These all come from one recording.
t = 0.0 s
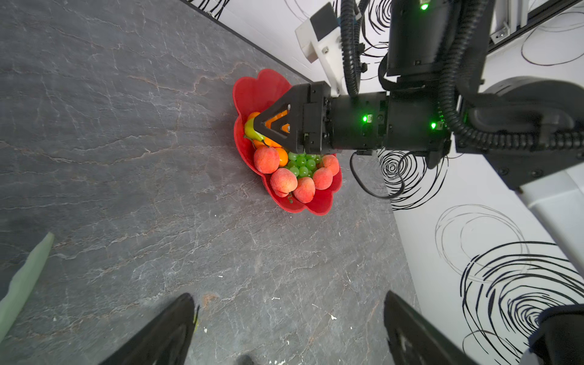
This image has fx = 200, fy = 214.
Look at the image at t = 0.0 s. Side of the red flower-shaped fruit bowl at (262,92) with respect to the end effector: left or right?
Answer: Relative to the gripper, the red flower-shaped fruit bowl at (262,92) is on the left.
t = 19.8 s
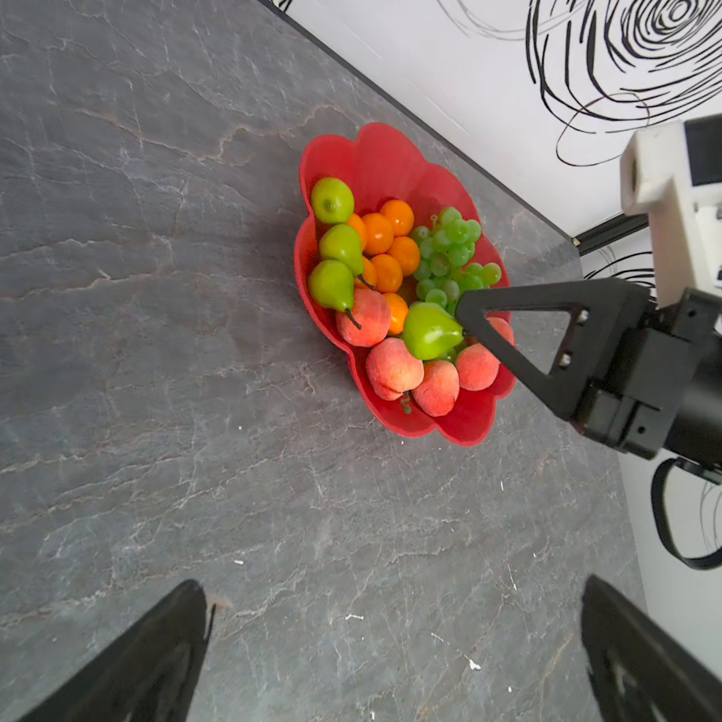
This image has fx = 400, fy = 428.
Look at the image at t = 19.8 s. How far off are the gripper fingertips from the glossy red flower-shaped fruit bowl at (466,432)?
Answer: Measured from the fingertips, the glossy red flower-shaped fruit bowl at (466,432) is 24.2 cm away.
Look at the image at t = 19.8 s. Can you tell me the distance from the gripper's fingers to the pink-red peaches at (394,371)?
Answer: The distance separating the pink-red peaches at (394,371) from the fingertips is 20.2 cm.
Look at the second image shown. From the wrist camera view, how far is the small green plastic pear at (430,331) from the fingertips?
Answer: Distance from the claw tips to the small green plastic pear at (430,331) is estimated at 23.1 cm.
